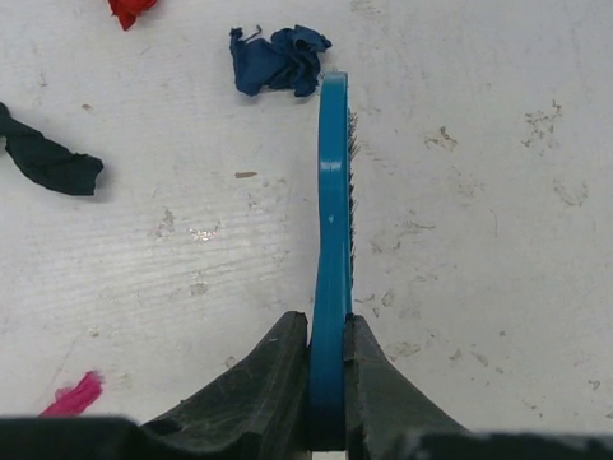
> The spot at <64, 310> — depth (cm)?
Somewhere near 31.5 centimetres.
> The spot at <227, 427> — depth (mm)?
Roughly 72 millimetres.
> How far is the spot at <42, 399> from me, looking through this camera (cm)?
It's 30.8 centimetres away.
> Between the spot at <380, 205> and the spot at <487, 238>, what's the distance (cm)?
Around 7.1 centimetres.
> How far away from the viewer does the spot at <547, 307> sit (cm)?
It's about 33.8 centimetres away.
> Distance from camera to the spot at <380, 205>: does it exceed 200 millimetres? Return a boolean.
True
